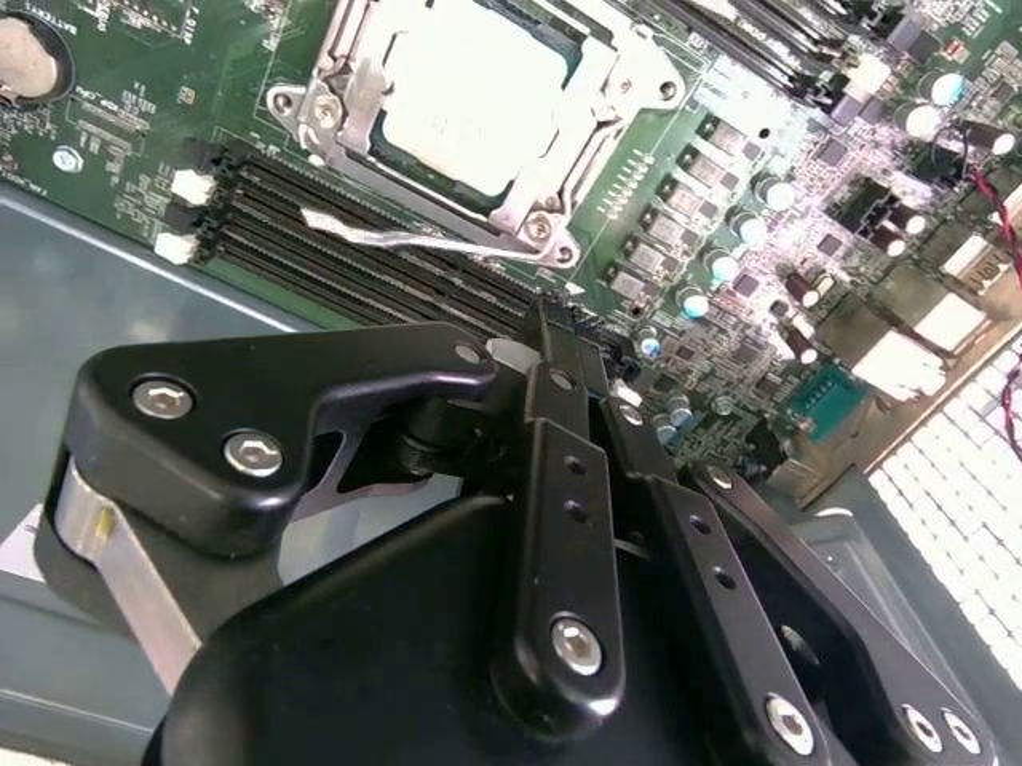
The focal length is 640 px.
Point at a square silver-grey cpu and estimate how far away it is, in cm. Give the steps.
Location: (467, 93)
Edge pixels: (395, 43), (544, 146)
Apparent span = sqrt((544 - 395)^2 + (146 - 43)^2) = 181 px
True span ≈ 4.8 cm
Depth = focal length * true span / apparent span = 640 * 4.8 / 181 = 17.0 cm
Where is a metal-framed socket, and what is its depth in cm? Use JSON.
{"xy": [339, 118], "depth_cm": 17.7}
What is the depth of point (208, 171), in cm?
17.6
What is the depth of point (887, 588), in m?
0.176
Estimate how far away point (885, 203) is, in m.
0.185
